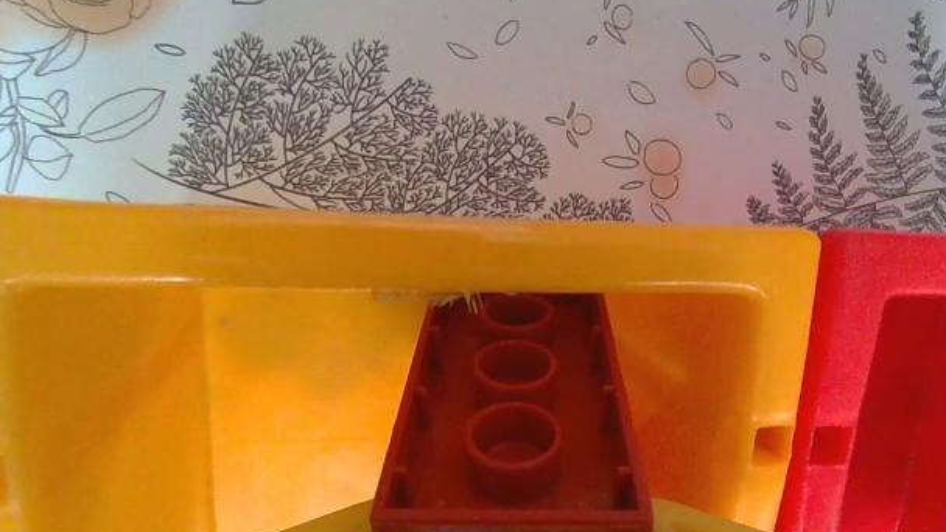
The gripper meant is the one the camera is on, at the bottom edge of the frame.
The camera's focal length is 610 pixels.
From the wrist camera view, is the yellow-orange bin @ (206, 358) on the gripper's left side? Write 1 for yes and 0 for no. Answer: 1
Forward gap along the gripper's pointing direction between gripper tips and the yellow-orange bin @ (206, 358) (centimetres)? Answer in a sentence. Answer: The along-axis distance from the fingertips to the yellow-orange bin @ (206, 358) works out to 5.8 cm.
